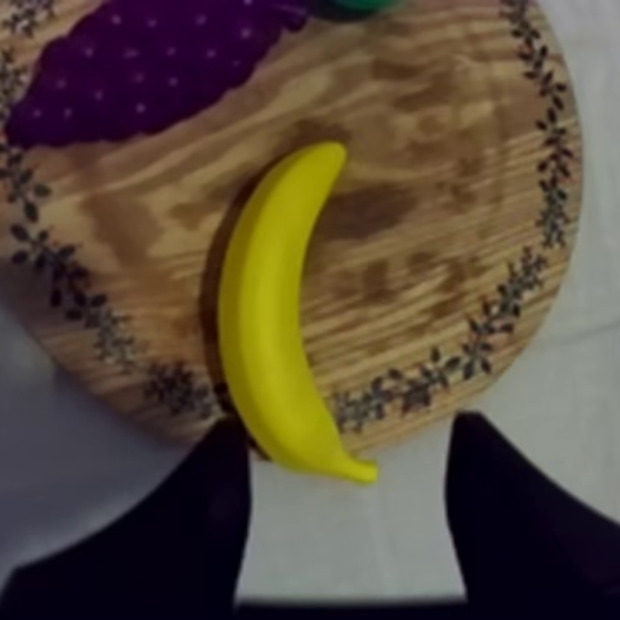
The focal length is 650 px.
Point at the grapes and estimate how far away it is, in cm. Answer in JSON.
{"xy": [139, 69], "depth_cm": 23.3}
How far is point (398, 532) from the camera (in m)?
0.33
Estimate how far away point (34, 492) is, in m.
0.27
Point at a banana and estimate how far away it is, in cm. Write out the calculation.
Pixel: (273, 318)
Edges: (275, 165), (304, 471)
Span in pixels = sqrt((304 - 275)^2 + (471 - 165)^2) = 307 px
True span ≈ 13.5 cm
Distance = focal length * true span / span in pixels = 650 * 13.5 / 307 = 28.6 cm
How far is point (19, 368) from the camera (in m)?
0.26
